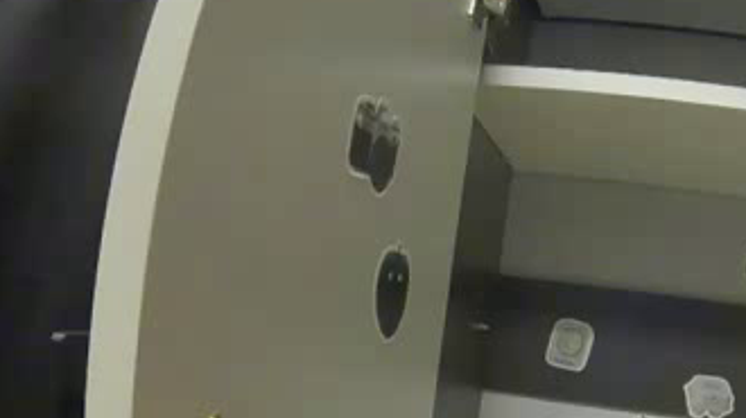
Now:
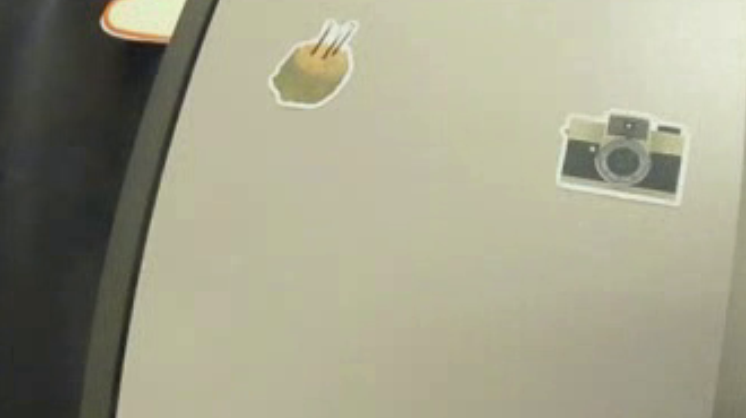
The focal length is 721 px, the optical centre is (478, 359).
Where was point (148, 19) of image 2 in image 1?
hidden
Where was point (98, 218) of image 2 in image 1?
hidden
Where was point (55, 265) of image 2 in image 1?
hidden
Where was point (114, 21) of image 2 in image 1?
hidden
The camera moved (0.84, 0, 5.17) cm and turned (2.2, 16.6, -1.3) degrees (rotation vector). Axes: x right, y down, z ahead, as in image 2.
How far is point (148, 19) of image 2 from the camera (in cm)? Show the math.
Same point in image 1: hidden, so can't triangulate
Depth by eye ≈ 58.6 cm
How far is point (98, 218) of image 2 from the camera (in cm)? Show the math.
Same point in image 1: hidden, so can't triangulate
Depth by eye ≈ 61.2 cm
